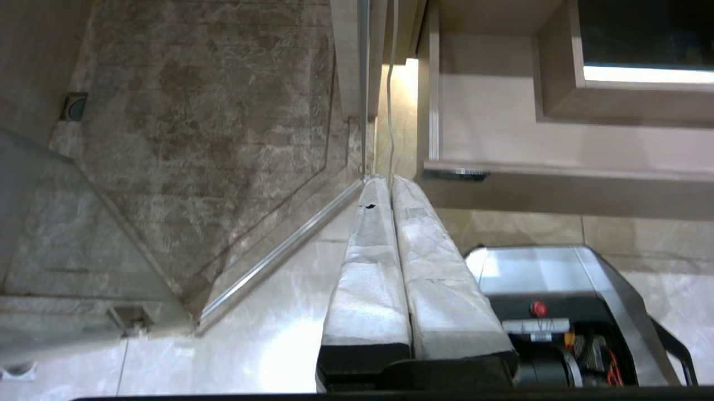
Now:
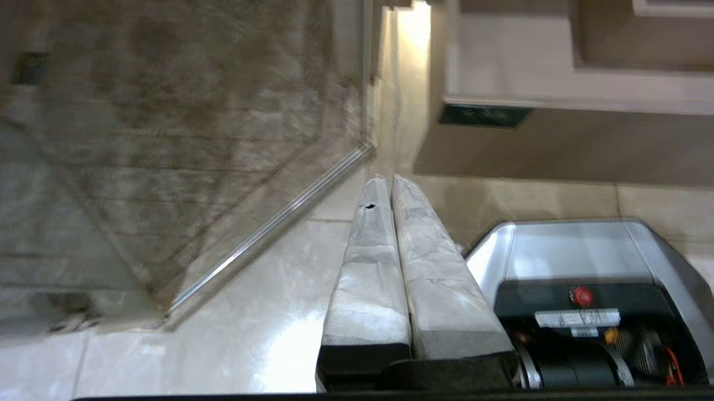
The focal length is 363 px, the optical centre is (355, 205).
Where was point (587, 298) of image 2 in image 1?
[542, 310]
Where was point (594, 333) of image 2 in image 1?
[549, 338]
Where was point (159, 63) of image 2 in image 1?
[184, 101]
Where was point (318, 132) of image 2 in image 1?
[324, 163]
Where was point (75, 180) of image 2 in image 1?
[114, 205]
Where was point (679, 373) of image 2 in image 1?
[617, 370]
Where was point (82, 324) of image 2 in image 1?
[142, 332]
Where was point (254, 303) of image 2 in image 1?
[270, 312]
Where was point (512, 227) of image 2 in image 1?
[484, 252]
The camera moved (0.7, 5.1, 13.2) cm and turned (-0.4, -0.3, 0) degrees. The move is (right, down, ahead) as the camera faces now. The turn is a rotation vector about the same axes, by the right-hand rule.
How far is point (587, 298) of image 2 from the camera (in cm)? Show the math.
In image 1: (542, 310)
Lens distortion: small
Without the rotation = (542, 310) rotated by (0.4, 0.3, 0) degrees = (544, 308)
Disparity in x = 544 − 587 = -43 px
Pixels from centre = 544 − 355 = 189 px
Depth = (focal length × move right − pixels from centre × move ahead) / disparity = (363 × 0.7 − 189 × 13.2) / (-43) = (254.1 − 2494.8) / (-43) = -2240.7 / (-43) = 52.1 cm
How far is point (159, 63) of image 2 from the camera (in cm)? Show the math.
In image 1: (184, 101)
Lens distortion: small
Without the rotation = (184, 101) rotated by (0.4, 0.3, 0) degrees = (186, 99)
Disparity in y = 99 − 63 = 36 px
Pixels from centre = 99 − 205 = -106 px
Depth = (focal length × move down − pixels from centre × move ahead) / disparity = (363 × 5.1 − (-106) × 13.2) / 36 = (1851.3 − (-1399.2)) / 36 = 3250.5 / 36 = 90.3 cm
